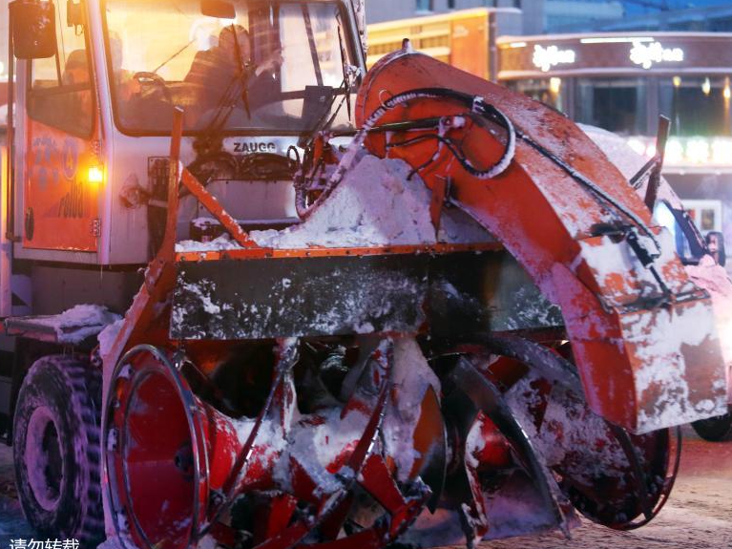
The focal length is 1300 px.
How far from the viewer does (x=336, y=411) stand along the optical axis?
5636 millimetres

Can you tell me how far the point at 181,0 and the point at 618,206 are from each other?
10.2ft

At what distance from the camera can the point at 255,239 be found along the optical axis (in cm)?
547

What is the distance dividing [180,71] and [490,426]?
2.66 m

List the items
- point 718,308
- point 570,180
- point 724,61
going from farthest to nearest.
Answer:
point 724,61, point 718,308, point 570,180

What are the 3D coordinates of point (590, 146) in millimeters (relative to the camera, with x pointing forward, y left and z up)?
(5486, -945, 539)

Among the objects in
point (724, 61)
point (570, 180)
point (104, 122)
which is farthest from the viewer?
point (724, 61)

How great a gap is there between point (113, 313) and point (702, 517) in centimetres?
346

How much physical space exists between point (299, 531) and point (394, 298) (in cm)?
109

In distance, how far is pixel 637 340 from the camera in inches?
187

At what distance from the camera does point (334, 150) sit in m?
6.51

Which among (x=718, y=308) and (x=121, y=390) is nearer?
(x=121, y=390)

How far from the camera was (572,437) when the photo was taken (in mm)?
6066

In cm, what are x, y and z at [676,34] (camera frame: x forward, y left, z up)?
(3845, -914, 707)

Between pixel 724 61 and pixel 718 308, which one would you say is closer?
pixel 718 308

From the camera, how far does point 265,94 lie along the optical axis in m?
7.23

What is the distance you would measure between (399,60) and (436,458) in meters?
1.89

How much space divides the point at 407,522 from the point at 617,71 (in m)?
34.3

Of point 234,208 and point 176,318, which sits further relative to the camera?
point 234,208

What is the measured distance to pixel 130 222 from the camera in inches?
259

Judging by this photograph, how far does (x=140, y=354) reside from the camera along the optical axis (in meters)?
5.56

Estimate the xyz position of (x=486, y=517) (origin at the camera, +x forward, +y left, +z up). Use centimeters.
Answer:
(567, -52, -106)

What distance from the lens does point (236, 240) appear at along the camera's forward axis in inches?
213
